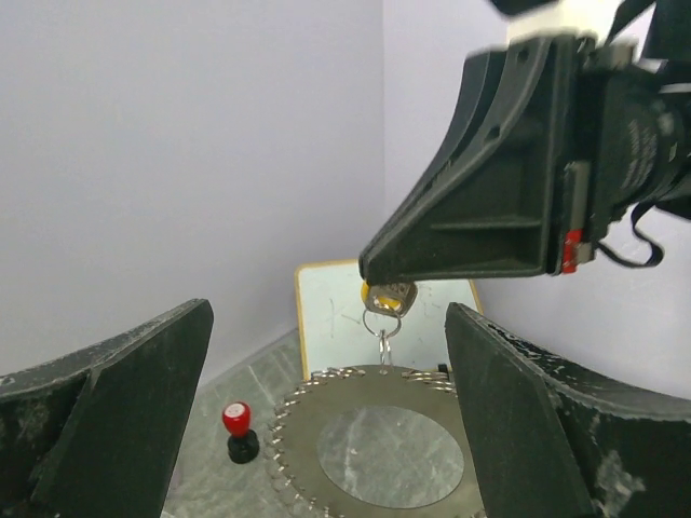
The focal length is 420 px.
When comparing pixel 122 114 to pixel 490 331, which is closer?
pixel 490 331

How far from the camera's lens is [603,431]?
6.4 centimetres

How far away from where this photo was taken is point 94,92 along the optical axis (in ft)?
1.544

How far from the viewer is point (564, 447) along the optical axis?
0.074 meters

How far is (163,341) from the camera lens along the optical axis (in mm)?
114

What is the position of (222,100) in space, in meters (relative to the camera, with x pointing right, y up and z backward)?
(-0.169, 0.224, -0.585)

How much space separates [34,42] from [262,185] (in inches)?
12.90

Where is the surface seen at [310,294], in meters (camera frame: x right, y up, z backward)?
(-0.056, -0.053, -0.701)

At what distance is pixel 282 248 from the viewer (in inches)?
29.32

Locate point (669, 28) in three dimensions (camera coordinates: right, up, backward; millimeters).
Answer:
(154, 110, -198)

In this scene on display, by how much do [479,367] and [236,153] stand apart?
1.898 ft

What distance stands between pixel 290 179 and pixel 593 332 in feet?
1.829

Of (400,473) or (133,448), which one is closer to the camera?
(133,448)

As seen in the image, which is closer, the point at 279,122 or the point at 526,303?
the point at 279,122

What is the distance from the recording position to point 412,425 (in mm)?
584

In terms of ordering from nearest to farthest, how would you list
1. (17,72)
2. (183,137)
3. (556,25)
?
(556,25) < (17,72) < (183,137)

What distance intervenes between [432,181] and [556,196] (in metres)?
0.053

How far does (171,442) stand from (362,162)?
2.456 feet

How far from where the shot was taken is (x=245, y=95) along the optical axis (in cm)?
60.7

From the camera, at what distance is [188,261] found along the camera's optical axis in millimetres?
622

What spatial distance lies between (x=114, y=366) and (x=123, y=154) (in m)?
0.500

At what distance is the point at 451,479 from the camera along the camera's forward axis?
50.6 centimetres

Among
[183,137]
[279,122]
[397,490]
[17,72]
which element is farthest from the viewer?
[279,122]
